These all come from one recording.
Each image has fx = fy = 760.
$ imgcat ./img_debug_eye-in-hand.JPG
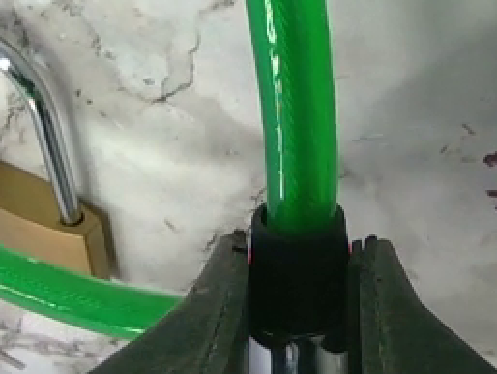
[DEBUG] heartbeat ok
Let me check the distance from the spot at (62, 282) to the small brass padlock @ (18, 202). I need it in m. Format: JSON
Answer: {"result_m": 0.086}
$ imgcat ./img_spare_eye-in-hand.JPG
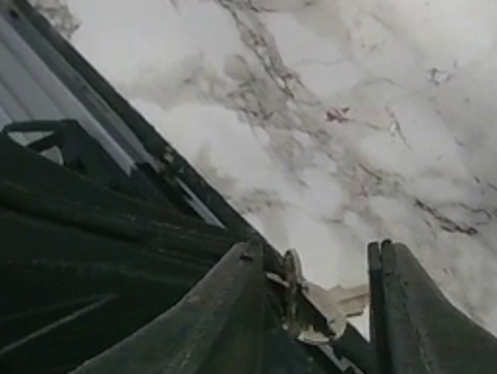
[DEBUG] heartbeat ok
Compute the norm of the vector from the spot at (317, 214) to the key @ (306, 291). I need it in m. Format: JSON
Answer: {"result_m": 0.167}
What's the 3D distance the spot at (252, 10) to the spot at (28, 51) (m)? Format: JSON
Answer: {"result_m": 0.276}
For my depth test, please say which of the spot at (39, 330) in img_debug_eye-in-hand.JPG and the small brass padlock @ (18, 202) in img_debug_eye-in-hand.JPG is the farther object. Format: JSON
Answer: {"result": "spot at (39, 330) in img_debug_eye-in-hand.JPG"}
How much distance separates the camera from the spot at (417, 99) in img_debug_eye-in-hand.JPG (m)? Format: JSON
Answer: {"result_m": 0.159}
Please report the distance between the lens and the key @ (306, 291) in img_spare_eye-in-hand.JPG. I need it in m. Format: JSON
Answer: {"result_m": 0.170}
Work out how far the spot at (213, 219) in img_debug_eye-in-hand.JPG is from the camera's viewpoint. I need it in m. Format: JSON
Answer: {"result_m": 0.232}
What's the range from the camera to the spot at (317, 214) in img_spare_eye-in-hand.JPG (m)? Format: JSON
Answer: {"result_m": 0.336}
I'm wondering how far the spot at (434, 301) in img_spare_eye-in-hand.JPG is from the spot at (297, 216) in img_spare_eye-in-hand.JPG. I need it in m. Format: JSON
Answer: {"result_m": 0.240}
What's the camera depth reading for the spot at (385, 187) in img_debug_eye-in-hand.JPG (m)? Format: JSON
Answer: {"result_m": 0.183}
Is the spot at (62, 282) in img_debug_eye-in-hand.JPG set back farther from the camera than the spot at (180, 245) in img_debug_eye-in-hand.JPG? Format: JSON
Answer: {"result": false}
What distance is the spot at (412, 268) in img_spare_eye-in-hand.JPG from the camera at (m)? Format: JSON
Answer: {"result_m": 0.125}
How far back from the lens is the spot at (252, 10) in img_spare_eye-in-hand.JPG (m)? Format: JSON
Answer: {"result_m": 0.363}
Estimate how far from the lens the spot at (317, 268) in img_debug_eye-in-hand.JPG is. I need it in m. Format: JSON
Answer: {"result_m": 0.134}
